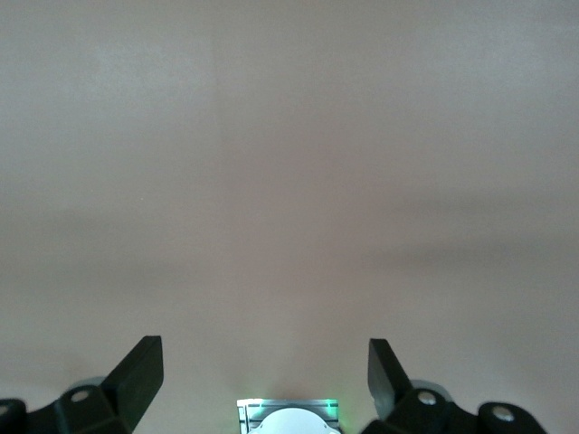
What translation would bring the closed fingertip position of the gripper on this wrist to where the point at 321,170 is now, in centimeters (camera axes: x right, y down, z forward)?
(5.8, -13.5, 38.7)

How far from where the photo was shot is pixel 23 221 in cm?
59.5

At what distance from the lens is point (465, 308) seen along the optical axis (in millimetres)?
606

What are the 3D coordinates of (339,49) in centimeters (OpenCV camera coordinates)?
(6.9, -24.4, 50.2)

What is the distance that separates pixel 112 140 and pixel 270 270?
0.33 m

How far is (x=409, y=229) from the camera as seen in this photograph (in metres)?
0.57

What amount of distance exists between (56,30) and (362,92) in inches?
18.09

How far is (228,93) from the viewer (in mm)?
525

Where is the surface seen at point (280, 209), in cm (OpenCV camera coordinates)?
(-1.8, -1.5, 57.1)

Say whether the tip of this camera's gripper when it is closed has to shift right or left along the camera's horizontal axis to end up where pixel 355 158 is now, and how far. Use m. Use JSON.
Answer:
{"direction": "right", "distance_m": 0.109}

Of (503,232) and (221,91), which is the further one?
(503,232)

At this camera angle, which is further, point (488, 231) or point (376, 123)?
point (488, 231)

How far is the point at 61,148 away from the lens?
1.829 feet

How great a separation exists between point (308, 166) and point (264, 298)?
244 mm

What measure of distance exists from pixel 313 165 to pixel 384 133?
0.12m

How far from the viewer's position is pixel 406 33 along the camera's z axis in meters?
0.49

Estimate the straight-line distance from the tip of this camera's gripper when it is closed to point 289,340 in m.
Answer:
0.50

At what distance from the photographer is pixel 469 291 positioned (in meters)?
0.60

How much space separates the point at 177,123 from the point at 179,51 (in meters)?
0.10

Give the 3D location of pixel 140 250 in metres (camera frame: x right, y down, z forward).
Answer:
(-0.260, 0.054, 0.600)

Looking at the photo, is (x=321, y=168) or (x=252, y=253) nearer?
(x=321, y=168)

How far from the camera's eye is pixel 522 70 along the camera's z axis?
0.50m

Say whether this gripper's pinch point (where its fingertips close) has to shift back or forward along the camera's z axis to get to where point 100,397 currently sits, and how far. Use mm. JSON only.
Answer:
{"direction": "back", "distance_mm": 56}

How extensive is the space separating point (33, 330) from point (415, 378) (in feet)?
2.37

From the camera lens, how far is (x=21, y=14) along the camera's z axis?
50.7 centimetres
